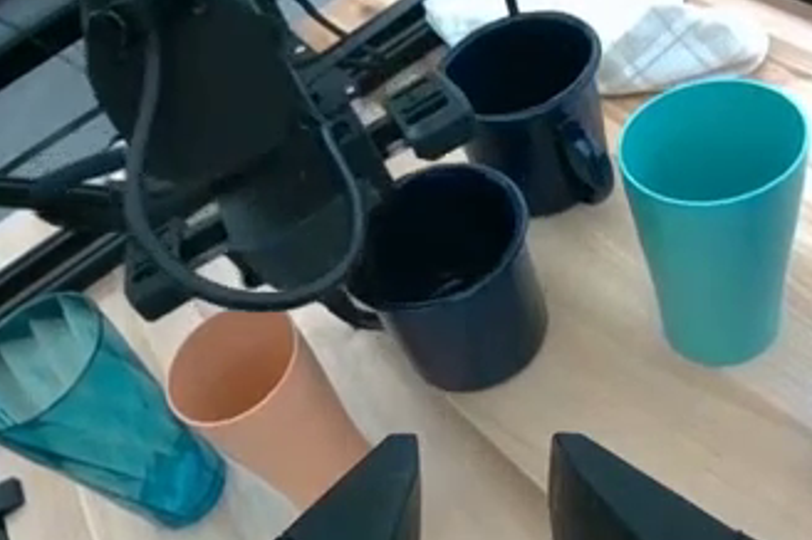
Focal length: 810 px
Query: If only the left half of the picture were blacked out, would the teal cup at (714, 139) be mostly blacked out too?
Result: no
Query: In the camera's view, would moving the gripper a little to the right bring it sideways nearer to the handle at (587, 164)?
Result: yes
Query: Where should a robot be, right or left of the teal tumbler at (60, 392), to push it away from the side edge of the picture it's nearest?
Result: left
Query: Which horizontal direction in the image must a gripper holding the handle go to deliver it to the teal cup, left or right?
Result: right
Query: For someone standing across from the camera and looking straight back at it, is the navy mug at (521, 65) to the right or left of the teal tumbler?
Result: left
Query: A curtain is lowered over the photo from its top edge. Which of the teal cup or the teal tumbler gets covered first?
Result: the teal cup
